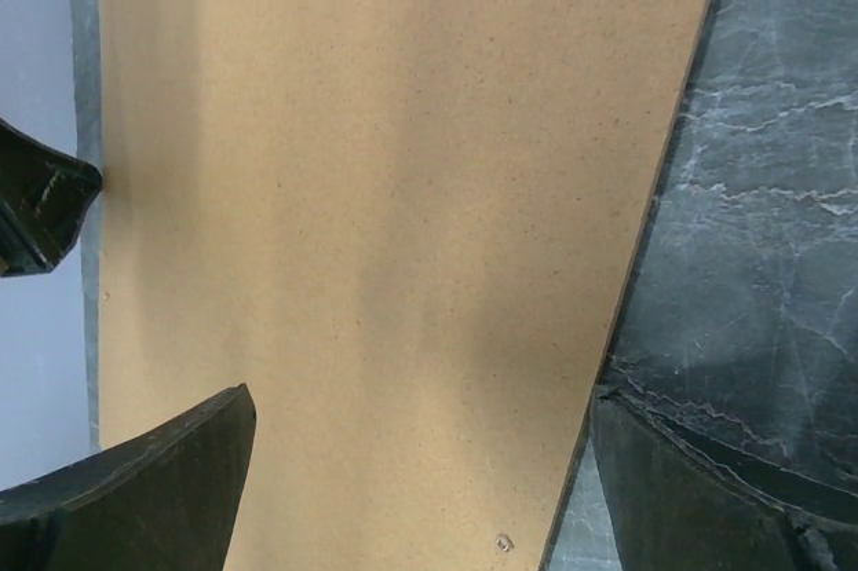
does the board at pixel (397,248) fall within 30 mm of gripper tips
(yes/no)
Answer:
no
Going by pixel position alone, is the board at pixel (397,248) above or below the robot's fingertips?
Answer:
above
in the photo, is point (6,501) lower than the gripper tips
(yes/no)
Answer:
yes
